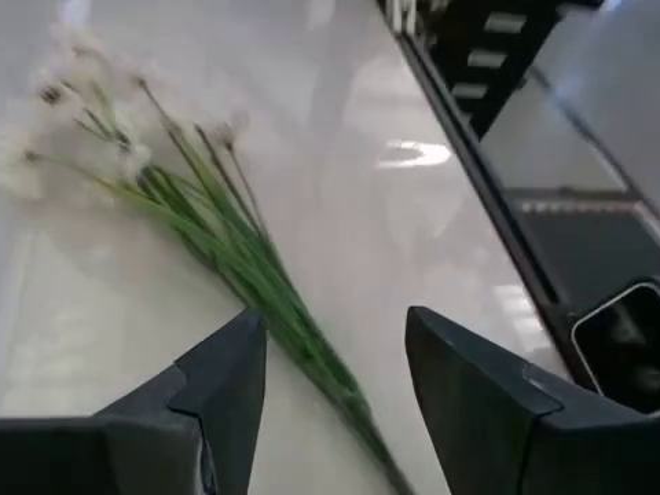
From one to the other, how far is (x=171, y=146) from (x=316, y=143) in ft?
0.276

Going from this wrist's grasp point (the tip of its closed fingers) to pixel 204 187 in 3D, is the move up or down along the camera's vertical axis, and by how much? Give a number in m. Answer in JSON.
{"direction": "up", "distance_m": 0.048}

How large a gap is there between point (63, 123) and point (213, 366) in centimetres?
18.7

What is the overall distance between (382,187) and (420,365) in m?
0.162

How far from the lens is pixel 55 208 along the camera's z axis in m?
0.186

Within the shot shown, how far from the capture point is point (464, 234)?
0.242 meters

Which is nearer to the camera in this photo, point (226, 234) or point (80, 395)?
point (80, 395)

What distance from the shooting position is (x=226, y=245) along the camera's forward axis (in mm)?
185

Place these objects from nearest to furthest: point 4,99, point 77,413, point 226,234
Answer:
point 77,413, point 226,234, point 4,99

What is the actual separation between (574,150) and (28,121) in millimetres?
2180

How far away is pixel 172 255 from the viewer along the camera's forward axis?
0.611ft

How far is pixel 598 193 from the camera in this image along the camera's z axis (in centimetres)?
181.8

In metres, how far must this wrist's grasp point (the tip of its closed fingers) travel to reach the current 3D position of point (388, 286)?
0.098

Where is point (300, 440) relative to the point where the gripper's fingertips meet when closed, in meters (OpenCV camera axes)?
(-0.012, 0.046, 0.042)

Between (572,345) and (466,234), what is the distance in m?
0.072

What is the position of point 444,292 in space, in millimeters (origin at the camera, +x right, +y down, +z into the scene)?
(53, 21, 212)

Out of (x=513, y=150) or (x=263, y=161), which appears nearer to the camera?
(x=263, y=161)

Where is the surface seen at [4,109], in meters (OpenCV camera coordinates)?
(-0.167, -0.071, 0.215)

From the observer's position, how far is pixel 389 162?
265 millimetres

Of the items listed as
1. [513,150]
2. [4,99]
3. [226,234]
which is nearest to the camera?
[226,234]

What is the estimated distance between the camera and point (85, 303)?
0.533 ft

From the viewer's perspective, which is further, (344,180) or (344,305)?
(344,180)

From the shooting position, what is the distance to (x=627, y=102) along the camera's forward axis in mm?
2417

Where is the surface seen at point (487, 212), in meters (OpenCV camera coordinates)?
(0.089, -0.020, 0.260)

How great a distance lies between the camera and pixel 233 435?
0.235 ft

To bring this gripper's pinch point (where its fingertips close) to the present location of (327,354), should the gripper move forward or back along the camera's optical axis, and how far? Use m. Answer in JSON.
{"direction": "forward", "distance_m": 0.054}

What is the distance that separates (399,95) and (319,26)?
0.098 m
